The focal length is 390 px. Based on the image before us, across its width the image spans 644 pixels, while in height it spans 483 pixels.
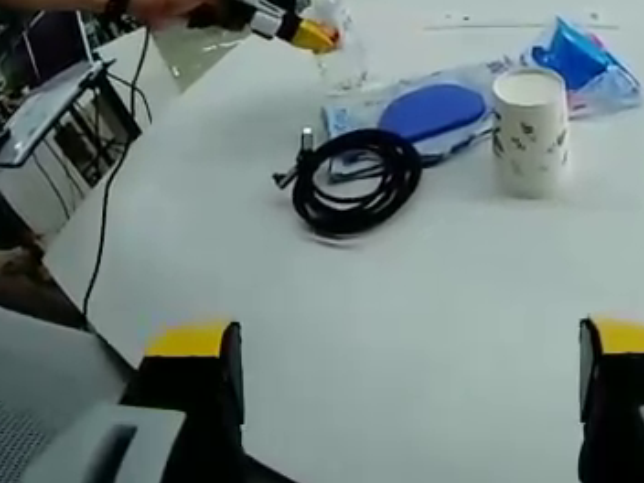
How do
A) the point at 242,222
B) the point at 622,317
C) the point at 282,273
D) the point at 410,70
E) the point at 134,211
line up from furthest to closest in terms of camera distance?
the point at 134,211
the point at 410,70
the point at 242,222
the point at 282,273
the point at 622,317

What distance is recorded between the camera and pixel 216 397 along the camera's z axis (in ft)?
0.278

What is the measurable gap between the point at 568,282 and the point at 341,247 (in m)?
0.169

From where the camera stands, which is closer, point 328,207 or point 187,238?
point 328,207

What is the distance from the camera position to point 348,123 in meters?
0.382

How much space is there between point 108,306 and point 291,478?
10.68 inches

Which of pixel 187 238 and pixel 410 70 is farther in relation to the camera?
pixel 410 70

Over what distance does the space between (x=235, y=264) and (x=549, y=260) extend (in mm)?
252

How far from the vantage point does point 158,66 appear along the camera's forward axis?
1875mm

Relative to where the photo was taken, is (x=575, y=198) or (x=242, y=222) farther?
(x=242, y=222)

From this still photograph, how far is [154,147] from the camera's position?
0.570 metres

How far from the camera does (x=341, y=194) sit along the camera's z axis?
13.32 inches

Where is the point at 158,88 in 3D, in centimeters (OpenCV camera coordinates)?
(-95.7, -78.5, 191.6)

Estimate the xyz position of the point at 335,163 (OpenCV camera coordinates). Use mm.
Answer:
(12, -72, 354)

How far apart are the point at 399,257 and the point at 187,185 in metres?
0.292

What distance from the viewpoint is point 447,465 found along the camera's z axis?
0.588 ft

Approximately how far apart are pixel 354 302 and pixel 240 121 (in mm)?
339

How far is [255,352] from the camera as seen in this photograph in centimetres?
27.5

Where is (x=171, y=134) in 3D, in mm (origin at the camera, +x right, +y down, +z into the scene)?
(-249, -157, 575)

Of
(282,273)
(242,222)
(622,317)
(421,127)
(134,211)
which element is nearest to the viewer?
(622,317)

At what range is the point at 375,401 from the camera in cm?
22.0

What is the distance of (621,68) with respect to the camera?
0.783ft

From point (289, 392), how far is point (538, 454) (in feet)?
0.509
